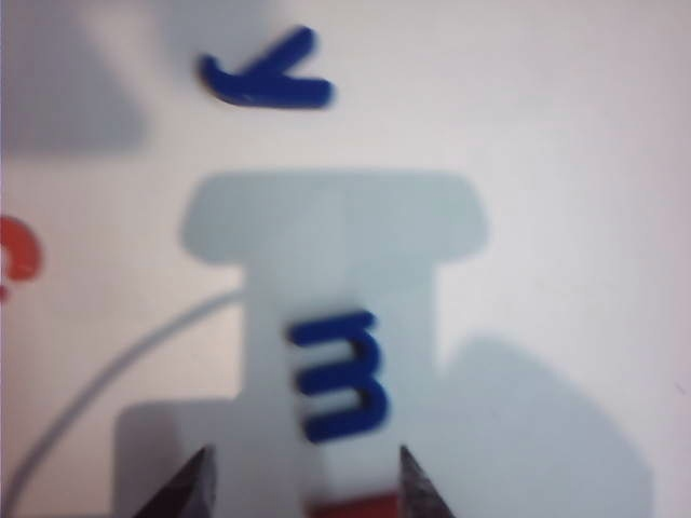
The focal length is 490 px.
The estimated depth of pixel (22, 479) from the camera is 13 cm.
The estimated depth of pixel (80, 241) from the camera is 14 cm.
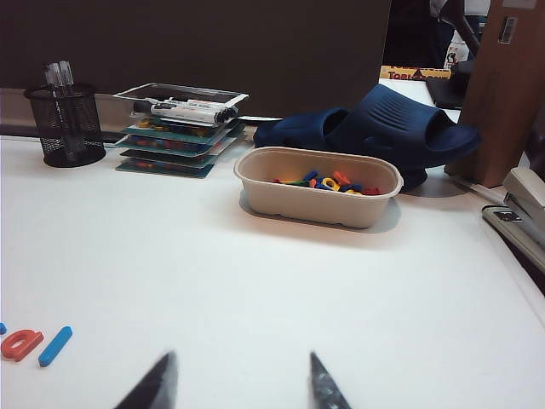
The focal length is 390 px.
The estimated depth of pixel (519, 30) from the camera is 44 cm.
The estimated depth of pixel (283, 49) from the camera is 66 cm.
